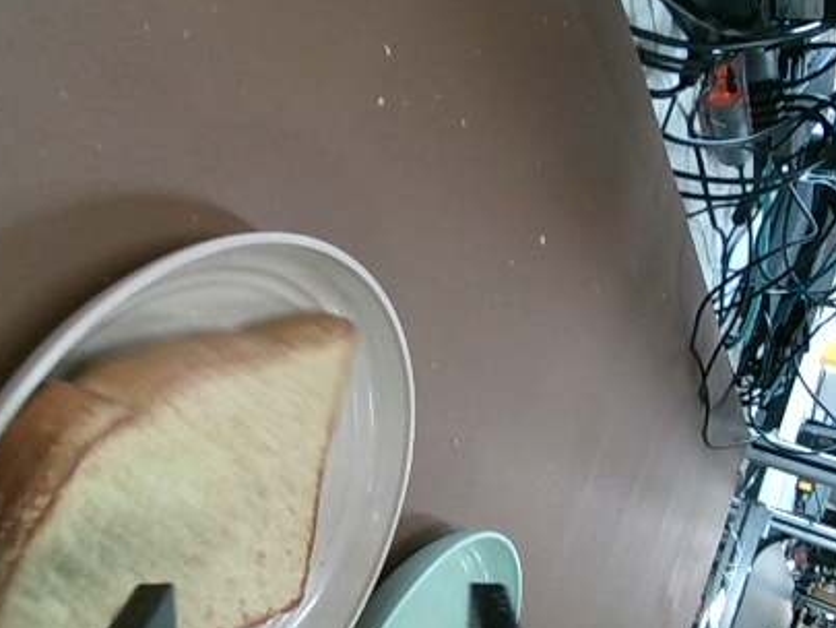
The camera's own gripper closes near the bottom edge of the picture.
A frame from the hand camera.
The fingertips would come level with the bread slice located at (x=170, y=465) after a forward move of 6.4 centimetres.
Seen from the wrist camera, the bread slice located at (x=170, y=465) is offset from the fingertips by 4.7 centimetres left.
